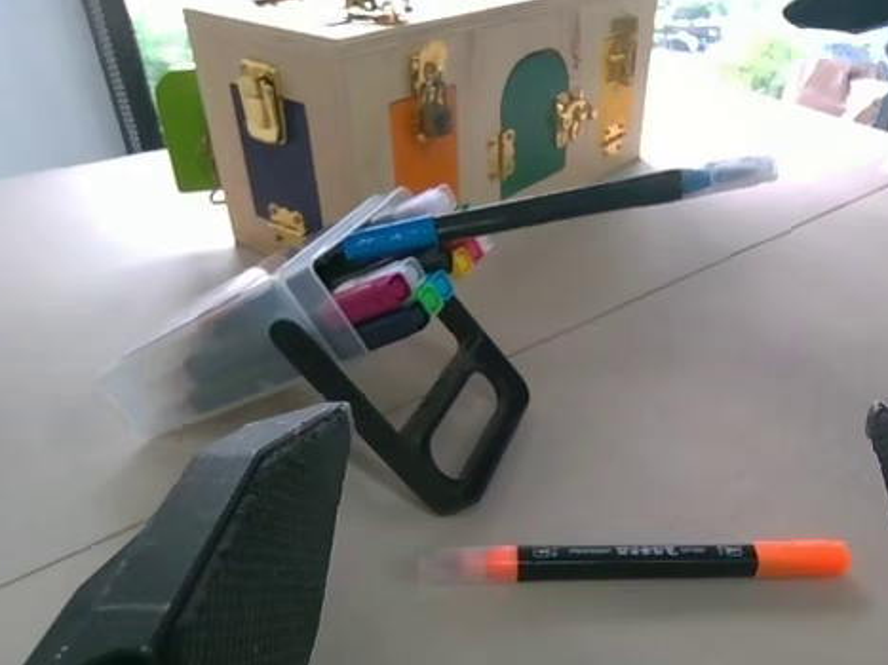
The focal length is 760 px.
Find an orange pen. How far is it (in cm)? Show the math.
Pixel: (643, 557)
Opposite edges: (432, 563), (850, 558)
Size in pixels = sqrt((850 - 432)^2 + (563 - 558)^2) = 418 px
True size: about 13.9 cm
Distance from the camera = focal length * true size / size in pixels = 760 * 13.9 / 418 = 25.3 cm
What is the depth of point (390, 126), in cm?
35.6
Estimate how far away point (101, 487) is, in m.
0.272
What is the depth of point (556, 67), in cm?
44.8
